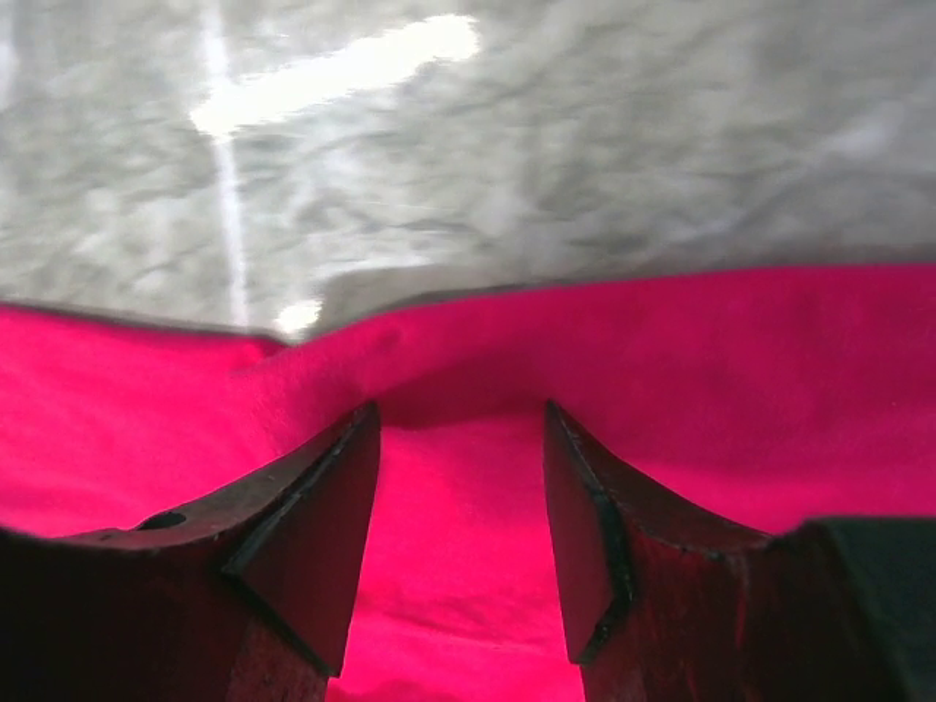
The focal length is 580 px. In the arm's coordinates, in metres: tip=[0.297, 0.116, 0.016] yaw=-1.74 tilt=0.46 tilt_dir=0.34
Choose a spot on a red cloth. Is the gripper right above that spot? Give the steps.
Red cloth: at (771, 394)
Going straight down, the gripper lands at: (464, 408)
Gap right in the image: about 0.073 m
Gap up in the image: about 0.014 m
Image right, in the arm's axes = (cos(yaw), sin(yaw)) = (cos(-1.74), sin(-1.74)) = (-0.168, -0.986)
Image up, in the arm's axes = (-sin(yaw), cos(yaw)) = (0.986, -0.168)
Move = gap right * image right + gap up * image up = 0.073 * (-0.168, -0.986) + 0.014 * (0.986, -0.168) = (0.002, -0.074) m
Goal = tip + move = (0.297, 0.116) + (0.002, -0.074) = (0.299, 0.042) m
Length of the move = sqrt(0.002^2 + (-0.074)^2) = 0.074 m
Lined up (within 0.02 m)? 0.074 >= 0.02, so no
